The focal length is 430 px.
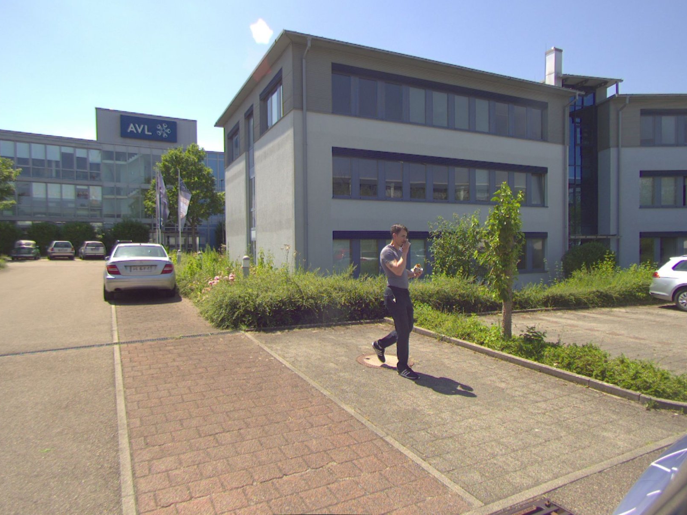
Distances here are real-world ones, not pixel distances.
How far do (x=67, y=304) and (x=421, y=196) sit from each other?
14.0 meters

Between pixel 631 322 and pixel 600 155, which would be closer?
pixel 631 322

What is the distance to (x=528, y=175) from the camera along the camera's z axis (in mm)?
21740

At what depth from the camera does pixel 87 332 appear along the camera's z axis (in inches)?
266

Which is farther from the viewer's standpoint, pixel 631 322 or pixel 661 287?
pixel 661 287

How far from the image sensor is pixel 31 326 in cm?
720

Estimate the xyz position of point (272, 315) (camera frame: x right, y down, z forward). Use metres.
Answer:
(-1.26, 0.99, 7.49)

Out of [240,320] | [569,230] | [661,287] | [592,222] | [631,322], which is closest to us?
[240,320]

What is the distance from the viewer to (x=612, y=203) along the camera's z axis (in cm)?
2372

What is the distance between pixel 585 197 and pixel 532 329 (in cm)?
2058

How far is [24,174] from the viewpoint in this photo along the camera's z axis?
38904 mm

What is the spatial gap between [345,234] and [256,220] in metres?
6.00

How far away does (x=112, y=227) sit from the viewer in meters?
41.1

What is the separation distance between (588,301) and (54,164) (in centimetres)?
4662

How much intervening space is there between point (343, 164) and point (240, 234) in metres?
9.51

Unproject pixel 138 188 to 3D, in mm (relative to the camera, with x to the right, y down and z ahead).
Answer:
(-21973, -7100, 44471)

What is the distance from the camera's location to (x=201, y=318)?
26.1ft

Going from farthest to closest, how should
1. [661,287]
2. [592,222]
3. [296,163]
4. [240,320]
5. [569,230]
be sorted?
[592,222] → [569,230] → [296,163] → [661,287] → [240,320]

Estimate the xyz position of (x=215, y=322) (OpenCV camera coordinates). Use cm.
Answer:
(-227, 110, 747)

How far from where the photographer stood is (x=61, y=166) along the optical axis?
40494 mm

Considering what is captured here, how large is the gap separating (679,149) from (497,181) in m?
9.72

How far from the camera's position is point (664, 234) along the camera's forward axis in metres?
24.1

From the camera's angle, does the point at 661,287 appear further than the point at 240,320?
Yes
